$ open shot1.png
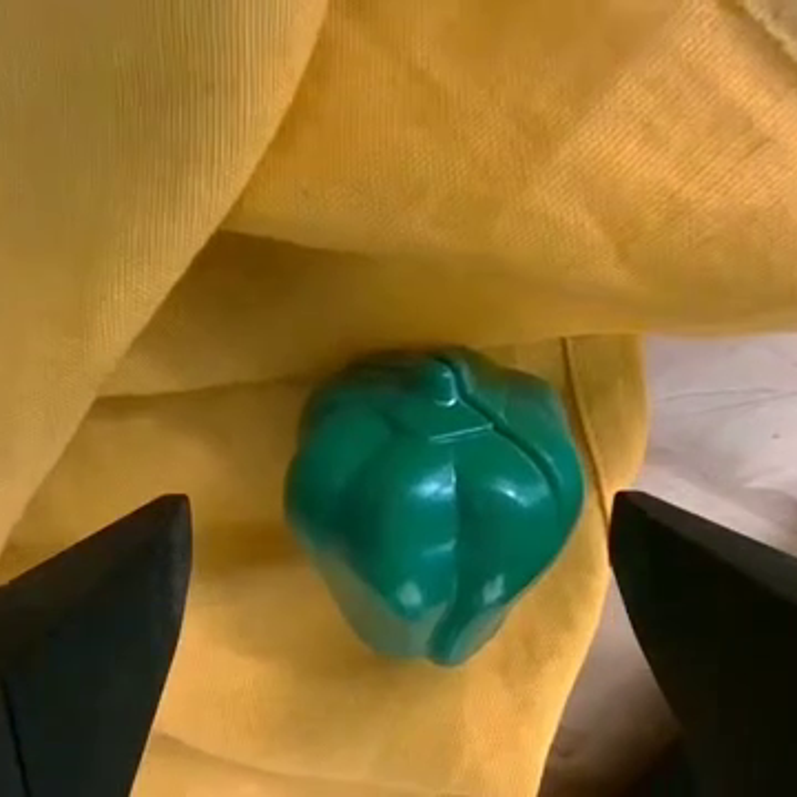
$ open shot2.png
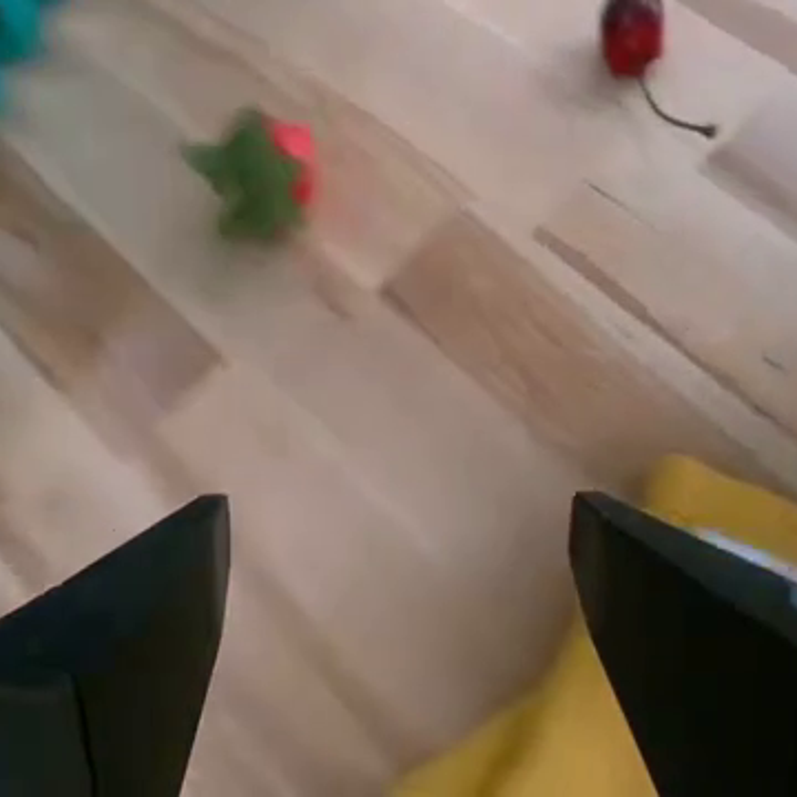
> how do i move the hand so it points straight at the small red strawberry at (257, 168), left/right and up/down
Left 34 millimetres, up 46 millimetres
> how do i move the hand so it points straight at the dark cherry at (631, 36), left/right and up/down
Right 73 millimetres, up 82 millimetres
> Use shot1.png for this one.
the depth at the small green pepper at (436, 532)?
Roughly 106 millimetres
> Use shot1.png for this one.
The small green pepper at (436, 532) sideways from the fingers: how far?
Right 3 millimetres
